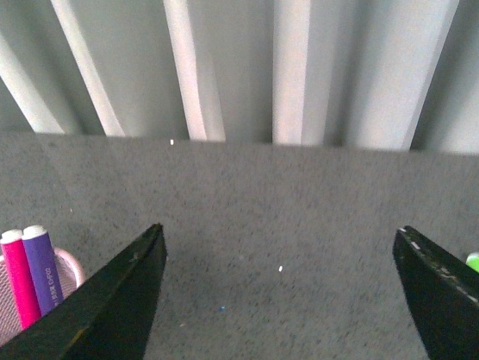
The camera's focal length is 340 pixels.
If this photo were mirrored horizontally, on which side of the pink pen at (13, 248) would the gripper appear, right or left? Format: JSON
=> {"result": "left"}
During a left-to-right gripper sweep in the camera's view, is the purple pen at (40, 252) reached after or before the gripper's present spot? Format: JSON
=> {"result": "before"}
